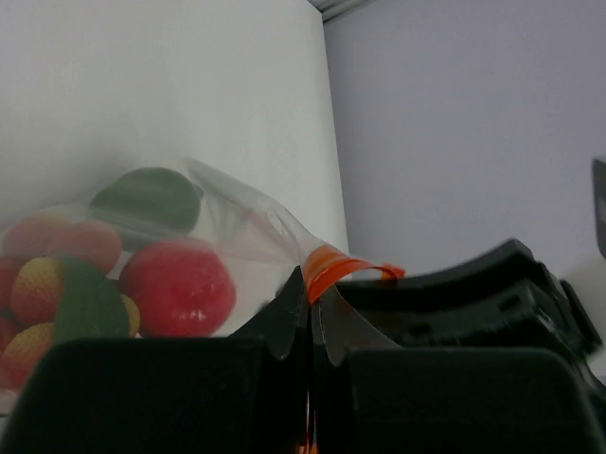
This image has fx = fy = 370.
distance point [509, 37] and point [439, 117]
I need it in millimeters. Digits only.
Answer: 153
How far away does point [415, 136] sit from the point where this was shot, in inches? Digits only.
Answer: 25.8
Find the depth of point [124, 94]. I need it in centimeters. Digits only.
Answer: 35.6
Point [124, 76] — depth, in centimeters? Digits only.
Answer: 35.9
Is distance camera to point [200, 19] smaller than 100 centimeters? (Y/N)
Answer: Y
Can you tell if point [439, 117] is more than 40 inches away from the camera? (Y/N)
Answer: N
